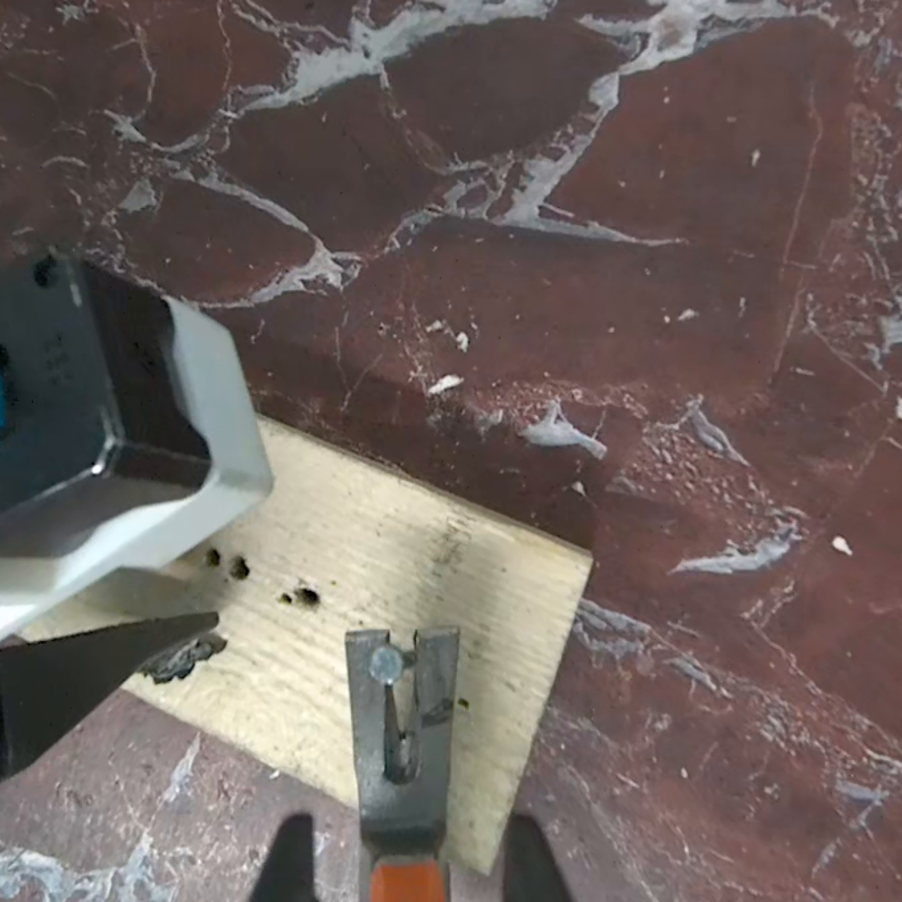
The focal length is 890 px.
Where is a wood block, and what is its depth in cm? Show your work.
Position in the image: (359, 549)
Edge pixels: (256, 757), (404, 476)
Size in pixels = √((404 − 256)² + (757 − 476)²) = 318 px
Actual size ≈ 8.1 cm
Depth = focal length × actual size / size in pixels = 890 × 8.1 / 318 = 22.7 cm
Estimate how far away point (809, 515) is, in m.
0.26
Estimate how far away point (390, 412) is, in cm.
28.7
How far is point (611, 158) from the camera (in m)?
0.28
